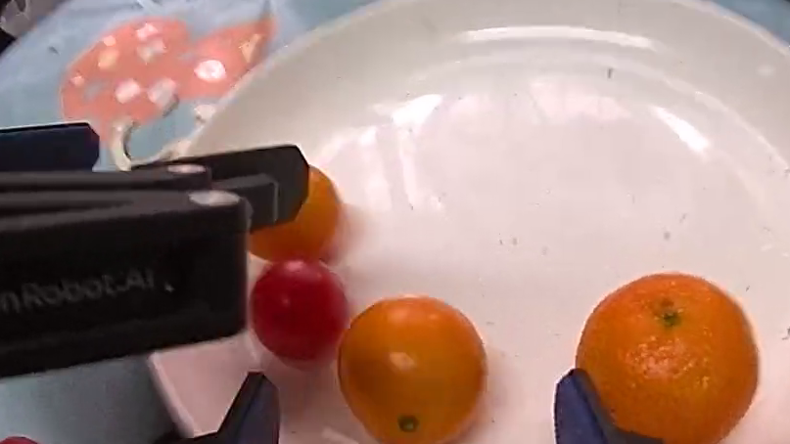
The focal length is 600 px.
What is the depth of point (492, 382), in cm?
16.7
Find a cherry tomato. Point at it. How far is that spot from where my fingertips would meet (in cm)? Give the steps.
Where the fingertips would meet: at (426, 397), depth ≈ 12.9 cm
Cherry tomato: at (295, 301), depth ≈ 16.6 cm
Ahead = object depth - fingertip depth = 16.6 - 12.9 = 3.7 cm
Right of the fingertips ≈ -3.6 cm
Down from the fingertips ≈ -1.7 cm
Distance = √(ahead² + right² + down²) = √(3.7² + (-3.6)² + (-1.7)²) = 5.4 cm
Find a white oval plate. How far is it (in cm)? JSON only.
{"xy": [524, 147], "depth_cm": 23.2}
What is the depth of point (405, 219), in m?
0.22
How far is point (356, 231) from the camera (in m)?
0.22
